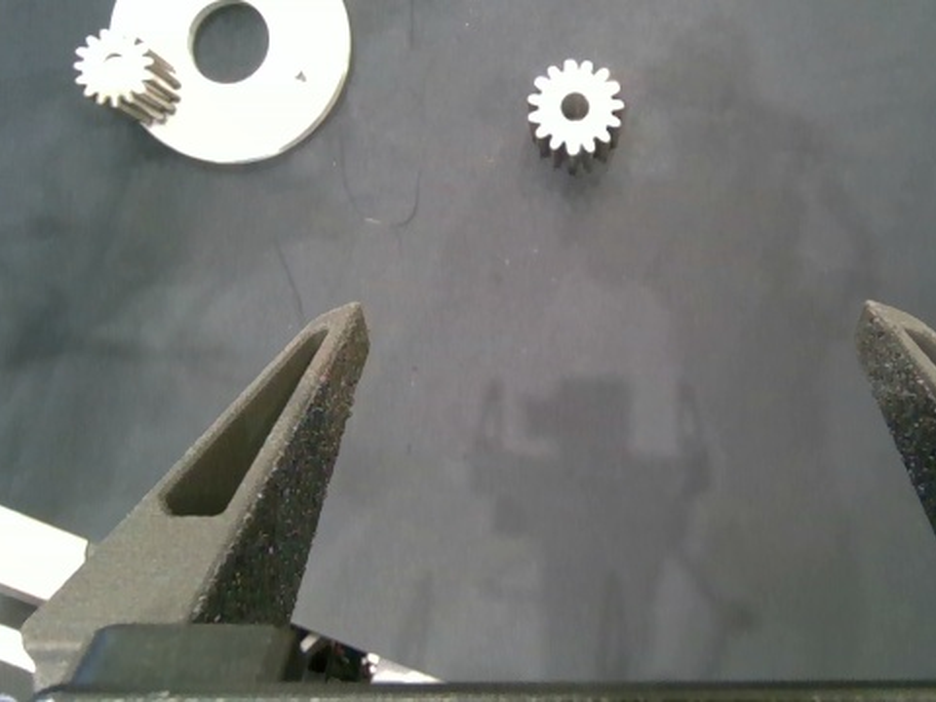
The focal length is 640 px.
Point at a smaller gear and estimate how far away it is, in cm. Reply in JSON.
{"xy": [576, 123], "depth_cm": 32.7}
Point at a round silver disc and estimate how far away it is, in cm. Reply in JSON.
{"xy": [238, 123], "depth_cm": 35.8}
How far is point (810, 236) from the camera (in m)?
0.350
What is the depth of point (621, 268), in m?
0.354
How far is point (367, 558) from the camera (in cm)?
35.7
